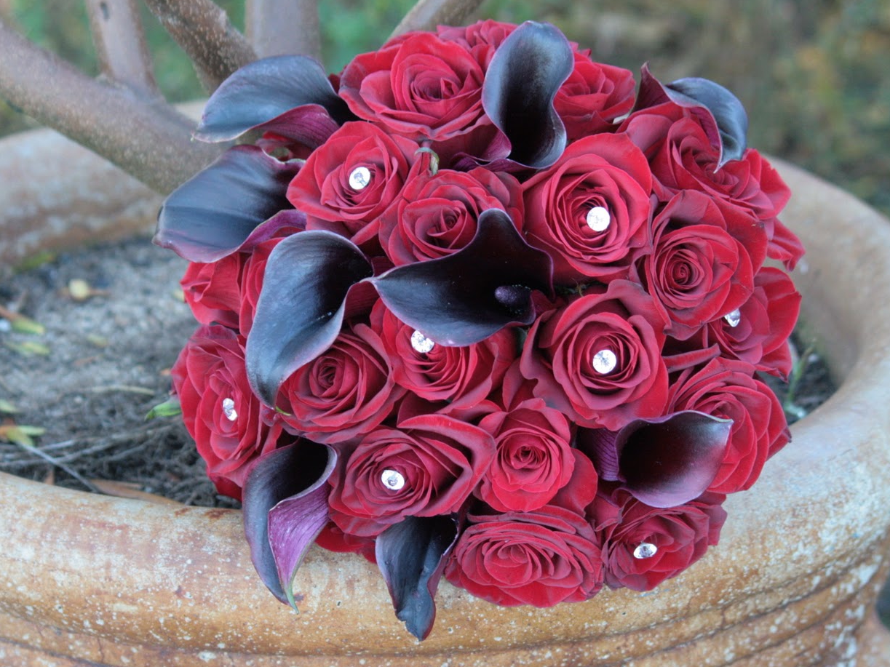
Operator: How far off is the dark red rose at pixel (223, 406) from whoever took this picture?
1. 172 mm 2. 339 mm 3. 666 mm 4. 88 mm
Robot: 3
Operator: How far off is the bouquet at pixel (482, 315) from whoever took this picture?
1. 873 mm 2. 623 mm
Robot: 2
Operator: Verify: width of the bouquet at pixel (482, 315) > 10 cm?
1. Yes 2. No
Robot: 1
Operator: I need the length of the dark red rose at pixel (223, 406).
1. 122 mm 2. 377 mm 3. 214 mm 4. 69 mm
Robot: 4
